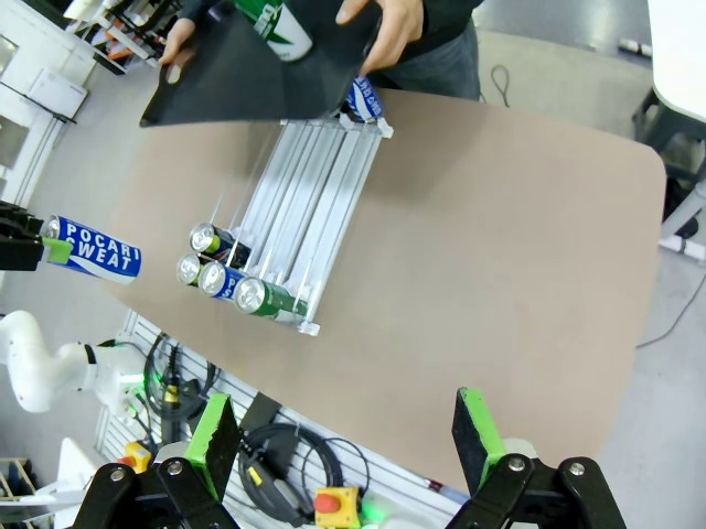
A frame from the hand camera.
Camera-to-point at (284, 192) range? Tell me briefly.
The point at (284, 192) sits about 72.2cm away.
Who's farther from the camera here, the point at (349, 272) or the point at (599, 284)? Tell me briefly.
It would be the point at (349, 272).
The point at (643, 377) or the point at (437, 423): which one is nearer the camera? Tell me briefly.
It's the point at (437, 423).
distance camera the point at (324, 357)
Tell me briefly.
Estimated at 62.9cm.
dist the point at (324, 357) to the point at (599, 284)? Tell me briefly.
About 43.3cm.
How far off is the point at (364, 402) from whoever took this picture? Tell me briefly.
About 58.8cm from the camera.
